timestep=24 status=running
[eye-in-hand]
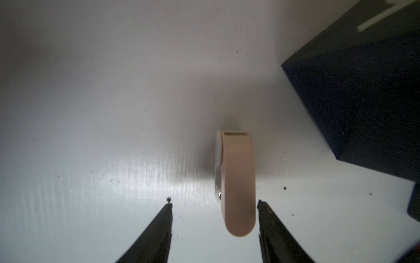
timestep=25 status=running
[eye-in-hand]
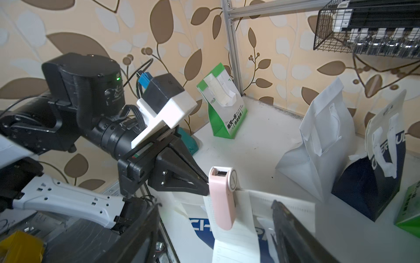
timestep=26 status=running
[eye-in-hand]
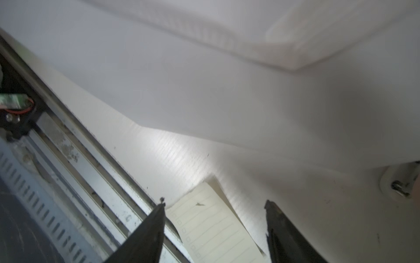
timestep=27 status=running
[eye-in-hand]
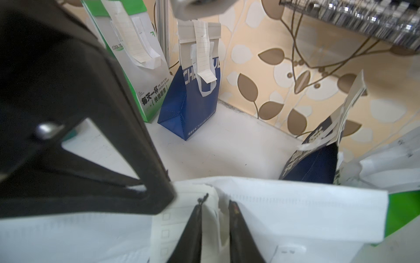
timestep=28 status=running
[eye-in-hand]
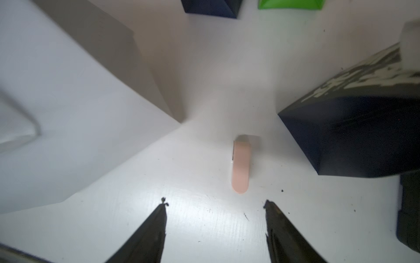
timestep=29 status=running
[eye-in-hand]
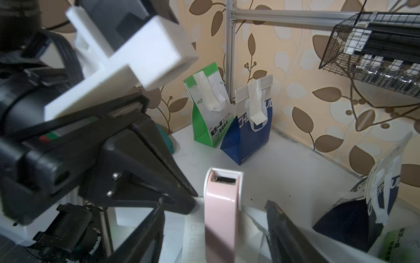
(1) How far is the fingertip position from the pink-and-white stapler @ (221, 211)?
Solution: It measures 1.0 cm.
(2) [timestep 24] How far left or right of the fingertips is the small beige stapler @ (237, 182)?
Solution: Estimate: 1.5 cm to the right.
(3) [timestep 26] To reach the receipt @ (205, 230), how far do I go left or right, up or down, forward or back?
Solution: Approximately 1.1 cm to the left, 9.1 cm down and 4.4 cm forward.
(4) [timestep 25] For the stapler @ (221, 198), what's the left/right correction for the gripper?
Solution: Should be 0.9 cm to the right.
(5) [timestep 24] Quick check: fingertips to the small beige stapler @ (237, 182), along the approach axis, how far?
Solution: 1.0 cm more.
